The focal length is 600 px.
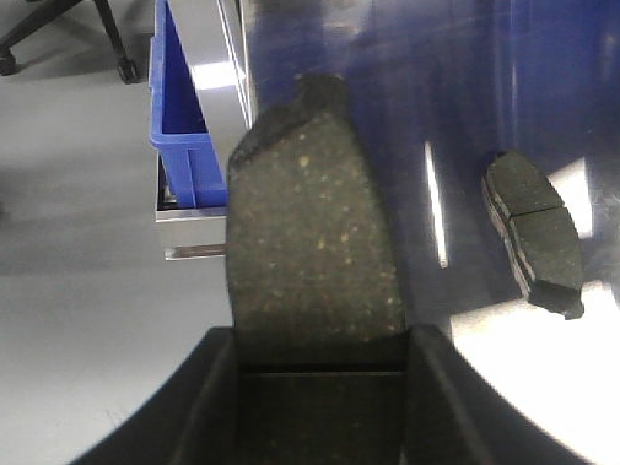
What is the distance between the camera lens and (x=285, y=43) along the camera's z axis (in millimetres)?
486

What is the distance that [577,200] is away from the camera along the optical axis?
367 mm

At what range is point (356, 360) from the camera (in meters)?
0.113

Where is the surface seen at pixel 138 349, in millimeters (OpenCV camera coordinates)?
(-346, 235, 1241)

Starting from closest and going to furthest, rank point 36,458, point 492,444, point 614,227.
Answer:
point 492,444
point 614,227
point 36,458

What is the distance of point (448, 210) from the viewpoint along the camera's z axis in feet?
1.229

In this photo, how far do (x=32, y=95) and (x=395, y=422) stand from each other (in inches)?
72.88

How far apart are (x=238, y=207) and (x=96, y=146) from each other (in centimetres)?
158.9

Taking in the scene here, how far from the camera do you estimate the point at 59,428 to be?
45.83 inches

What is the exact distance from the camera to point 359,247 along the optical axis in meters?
0.112

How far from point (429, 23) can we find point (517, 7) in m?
0.073

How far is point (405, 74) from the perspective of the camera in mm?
450

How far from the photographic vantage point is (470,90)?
0.434m

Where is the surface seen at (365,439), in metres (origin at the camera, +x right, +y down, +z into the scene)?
(0.010, 0.039, 0.115)

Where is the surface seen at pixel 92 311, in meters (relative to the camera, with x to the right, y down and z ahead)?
(-0.459, 0.166, 1.303)

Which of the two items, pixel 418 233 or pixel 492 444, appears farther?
pixel 418 233

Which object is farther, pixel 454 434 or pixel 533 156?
pixel 533 156

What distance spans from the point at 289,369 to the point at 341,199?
33mm

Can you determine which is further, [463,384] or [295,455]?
[295,455]

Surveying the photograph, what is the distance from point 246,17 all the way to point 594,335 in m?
0.367

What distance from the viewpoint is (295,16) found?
505 mm

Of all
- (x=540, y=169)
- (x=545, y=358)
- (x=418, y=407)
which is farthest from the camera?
(x=540, y=169)

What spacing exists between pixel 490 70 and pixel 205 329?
93.5cm
